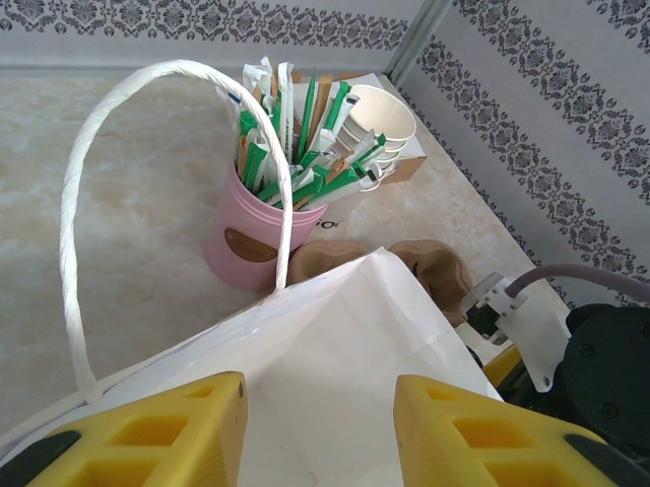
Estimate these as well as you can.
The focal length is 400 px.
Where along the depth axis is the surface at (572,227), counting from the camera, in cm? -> 70.8 cm
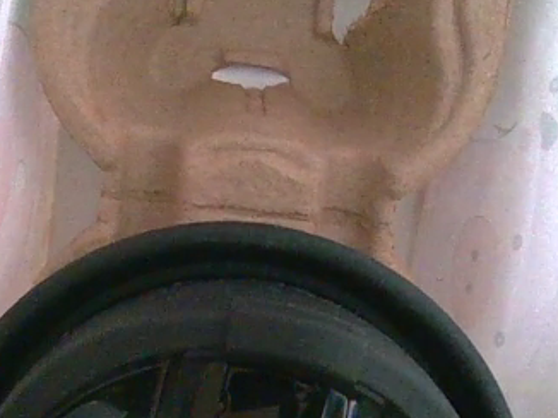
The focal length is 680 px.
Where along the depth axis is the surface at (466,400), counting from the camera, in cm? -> 9.4 cm
